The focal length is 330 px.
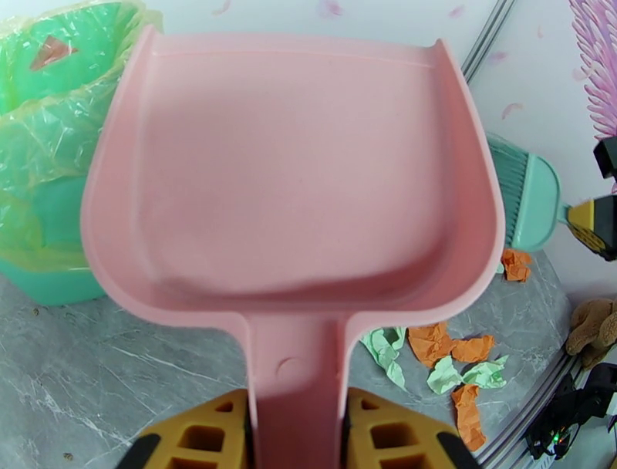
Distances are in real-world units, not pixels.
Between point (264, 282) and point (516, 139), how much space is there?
82.7cm

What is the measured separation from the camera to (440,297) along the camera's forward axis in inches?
3.46

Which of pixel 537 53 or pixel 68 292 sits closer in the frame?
pixel 68 292

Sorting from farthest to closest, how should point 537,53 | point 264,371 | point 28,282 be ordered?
point 537,53 > point 28,282 > point 264,371

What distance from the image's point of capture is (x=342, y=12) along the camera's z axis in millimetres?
485

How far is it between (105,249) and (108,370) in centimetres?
27.8

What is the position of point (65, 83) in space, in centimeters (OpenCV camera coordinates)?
(-26.5, -17.7, 25.1)

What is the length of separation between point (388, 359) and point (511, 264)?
0.323m

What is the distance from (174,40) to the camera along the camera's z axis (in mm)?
119

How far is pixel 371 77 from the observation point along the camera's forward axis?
0.126 meters

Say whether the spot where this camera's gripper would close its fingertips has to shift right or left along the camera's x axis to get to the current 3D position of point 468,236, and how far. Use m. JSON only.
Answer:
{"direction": "right", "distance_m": 0.056}

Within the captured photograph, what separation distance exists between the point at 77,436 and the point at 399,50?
421 millimetres

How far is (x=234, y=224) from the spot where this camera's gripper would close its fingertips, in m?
0.065

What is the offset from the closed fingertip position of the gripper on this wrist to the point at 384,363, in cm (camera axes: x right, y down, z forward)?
(9.8, 9.9, 27.4)

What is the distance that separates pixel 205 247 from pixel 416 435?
9.0 cm

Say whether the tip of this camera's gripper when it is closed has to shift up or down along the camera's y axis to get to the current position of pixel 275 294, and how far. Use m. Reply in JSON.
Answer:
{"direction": "up", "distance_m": 0.030}

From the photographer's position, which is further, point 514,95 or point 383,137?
point 514,95

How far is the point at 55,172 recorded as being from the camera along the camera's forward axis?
0.118m

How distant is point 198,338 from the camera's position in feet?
1.078

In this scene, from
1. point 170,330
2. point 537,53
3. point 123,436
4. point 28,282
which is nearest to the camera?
point 28,282

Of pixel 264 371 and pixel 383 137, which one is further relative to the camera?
pixel 383 137

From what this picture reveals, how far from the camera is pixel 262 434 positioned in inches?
2.69

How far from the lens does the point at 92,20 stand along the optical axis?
0.686 feet

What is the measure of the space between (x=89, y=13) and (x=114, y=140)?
0.877 feet

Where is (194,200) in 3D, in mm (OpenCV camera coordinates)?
(-39, -15, 114)

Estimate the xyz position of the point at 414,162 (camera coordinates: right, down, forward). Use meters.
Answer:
(0.044, -0.031, 0.120)

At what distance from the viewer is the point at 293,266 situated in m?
0.114
